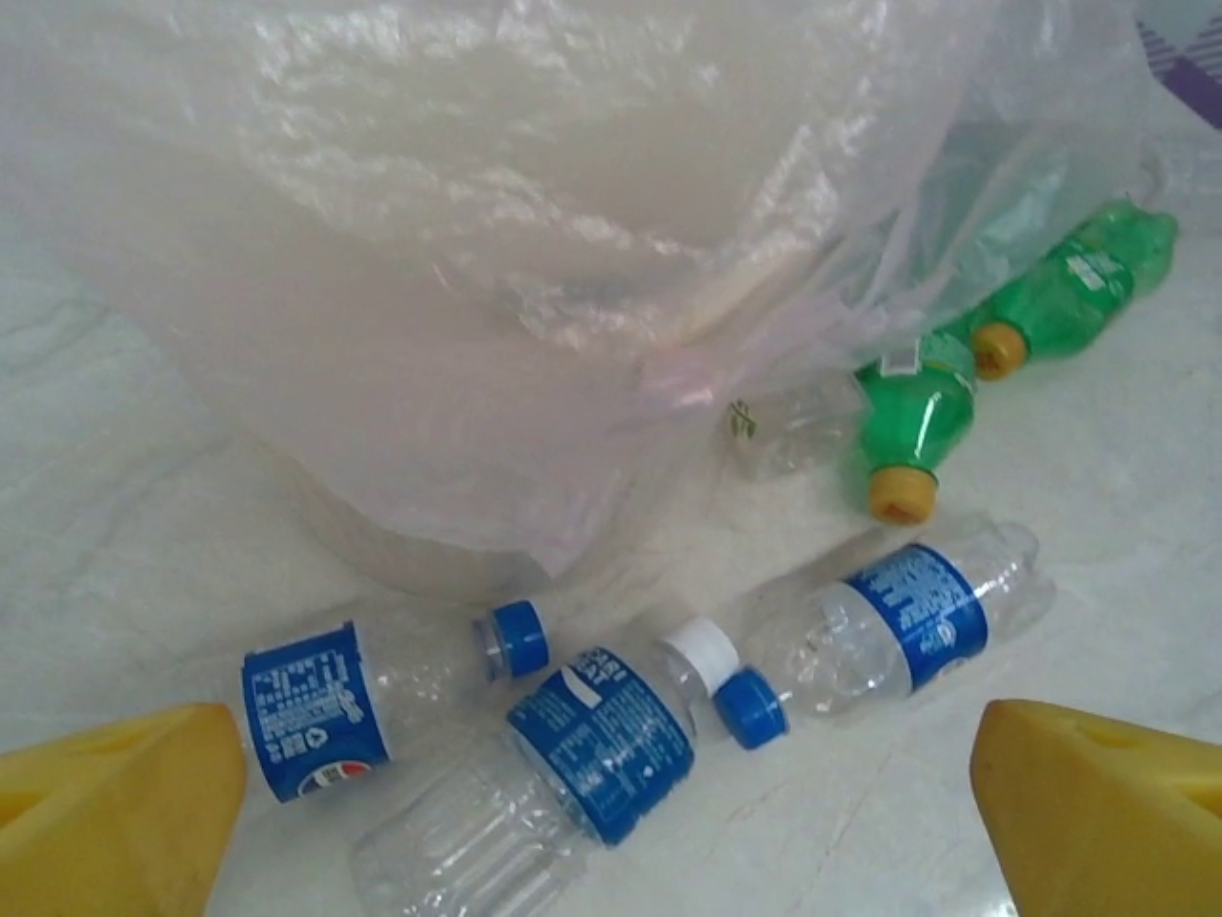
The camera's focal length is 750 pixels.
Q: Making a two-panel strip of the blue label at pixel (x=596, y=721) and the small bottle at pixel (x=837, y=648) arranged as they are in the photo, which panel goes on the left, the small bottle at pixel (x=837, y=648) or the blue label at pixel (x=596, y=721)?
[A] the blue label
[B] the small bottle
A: A
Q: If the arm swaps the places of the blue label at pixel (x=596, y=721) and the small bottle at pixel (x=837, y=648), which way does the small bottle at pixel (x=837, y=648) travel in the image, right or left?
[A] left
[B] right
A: A
